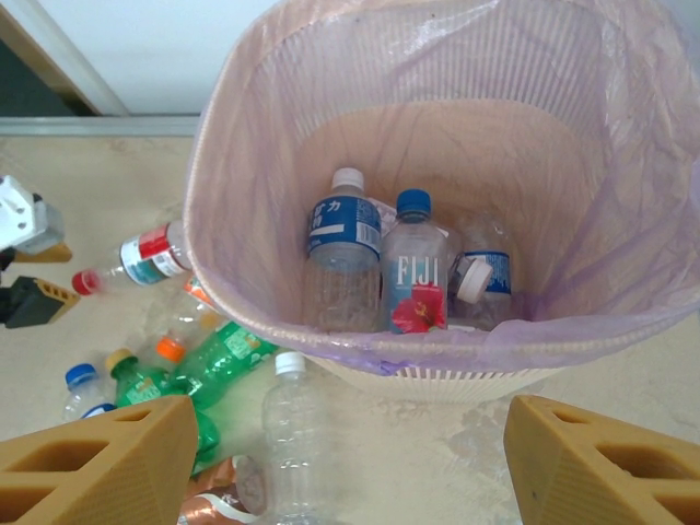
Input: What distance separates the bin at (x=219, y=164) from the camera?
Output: 24.1cm.
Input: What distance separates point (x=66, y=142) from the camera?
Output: 71.5cm.
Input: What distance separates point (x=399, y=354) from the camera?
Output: 17.1cm.
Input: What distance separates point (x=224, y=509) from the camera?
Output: 37.6cm.
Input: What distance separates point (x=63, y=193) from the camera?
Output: 66.5cm.
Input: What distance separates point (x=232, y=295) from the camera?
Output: 19.4cm.
